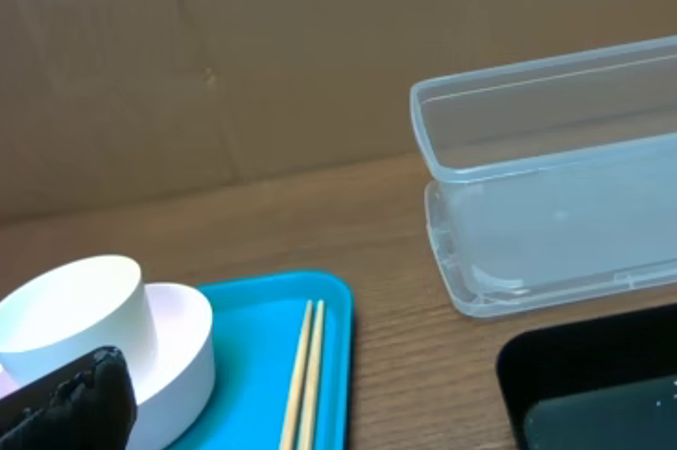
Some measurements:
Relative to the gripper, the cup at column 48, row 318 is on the left.
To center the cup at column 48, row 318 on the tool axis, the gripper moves 19.9 centimeters left and 13.8 centimeters down.
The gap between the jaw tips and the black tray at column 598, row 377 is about 25.6 centimeters.
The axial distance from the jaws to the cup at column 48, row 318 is 18.3 centimeters.
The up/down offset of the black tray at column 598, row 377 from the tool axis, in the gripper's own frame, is 16.5 centimeters down.
